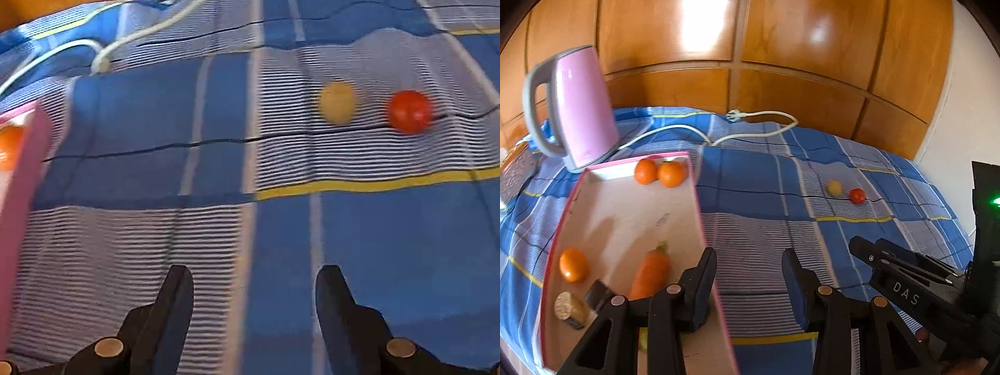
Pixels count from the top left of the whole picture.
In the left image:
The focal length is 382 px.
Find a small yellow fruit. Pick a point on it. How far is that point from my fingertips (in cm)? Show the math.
Where the fingertips would meet: pixel (255, 277), depth ≈ 12.9 cm
Small yellow fruit: pixel (337, 101), depth ≈ 23.2 cm
Ahead = object depth - fingertip depth = 23.2 - 12.9 = 10.3 cm
Right of the fingertips ≈ 5.2 cm
Down from the fingertips ≈ -8.1 cm
Distance = √(ahead² + right² + down²) = √(10.3² + 5.2² + (-8.1)²) = 14.1 cm
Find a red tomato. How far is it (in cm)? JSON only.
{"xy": [409, 111], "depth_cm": 21.2}
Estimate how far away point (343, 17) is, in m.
0.322
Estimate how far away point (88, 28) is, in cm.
44.1
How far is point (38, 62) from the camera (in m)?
0.412
